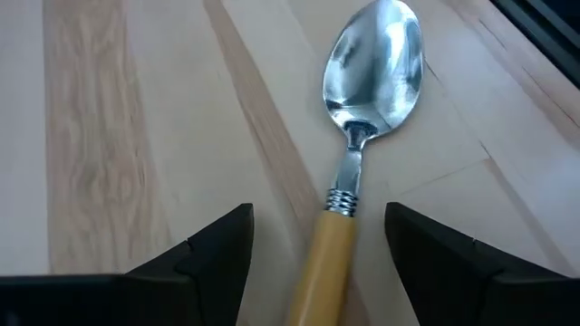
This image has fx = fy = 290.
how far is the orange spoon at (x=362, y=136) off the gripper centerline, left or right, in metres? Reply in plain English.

Laterally, the orange spoon at (x=362, y=136) lies away from the gripper tips by 0.018 m to the right.

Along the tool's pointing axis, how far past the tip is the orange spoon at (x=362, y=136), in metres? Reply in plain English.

Along where the gripper points, the separation between its tips and the orange spoon at (x=362, y=136) is 0.017 m.

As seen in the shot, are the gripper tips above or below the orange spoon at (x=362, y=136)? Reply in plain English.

The gripper tips appear below the orange spoon at (x=362, y=136) in the shot.

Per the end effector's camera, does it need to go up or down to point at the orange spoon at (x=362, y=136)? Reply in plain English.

The gripper, to aim squarely at the orange spoon at (x=362, y=136), must move in the image up.

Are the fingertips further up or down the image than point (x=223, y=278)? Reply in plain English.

In the image, the fingertips appear further up.

